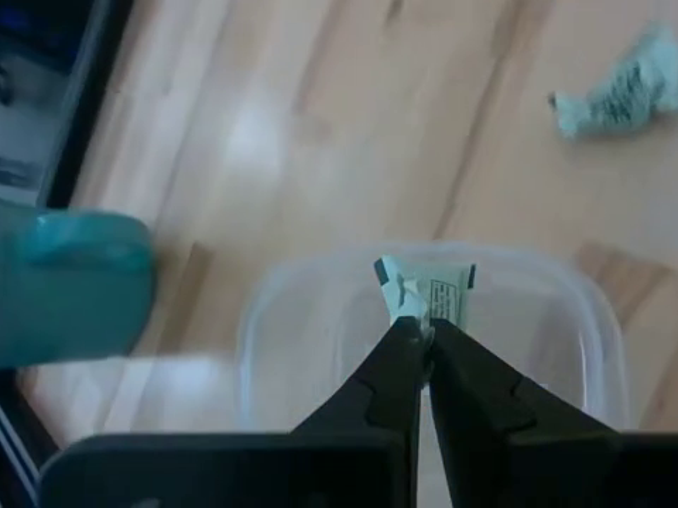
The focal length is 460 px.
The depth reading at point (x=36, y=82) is 2.705 m.
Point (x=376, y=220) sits 0.223 m from the camera.
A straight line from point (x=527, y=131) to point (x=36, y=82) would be 3.204 m long.
